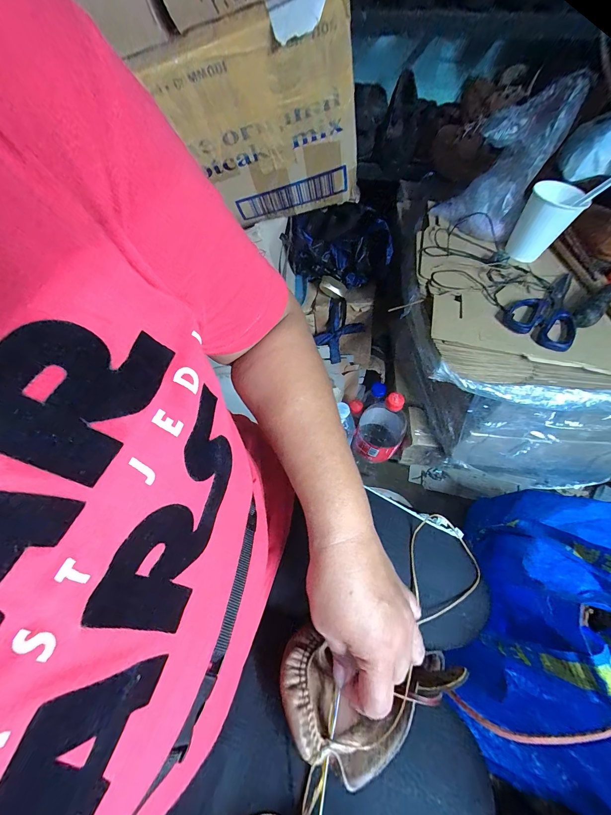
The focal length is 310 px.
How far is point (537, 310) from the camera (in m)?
0.415
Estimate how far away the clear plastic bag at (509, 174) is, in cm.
46.4
